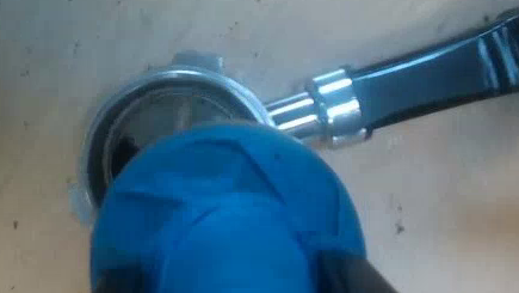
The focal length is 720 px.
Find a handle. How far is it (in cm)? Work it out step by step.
Location: (517, 54)
Edge pixels: (453, 38), (470, 102)
Span in the image = √((470 - 453)² + (102 - 38)²) = 66 px
True span ≈ 2.1 cm
Distance from the camera = focal length · true span / span in the image = 720 · 2.1 / 66 = 22.9 cm
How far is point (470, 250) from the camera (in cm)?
25.8
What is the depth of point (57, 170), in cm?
24.5
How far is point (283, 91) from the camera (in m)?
0.25
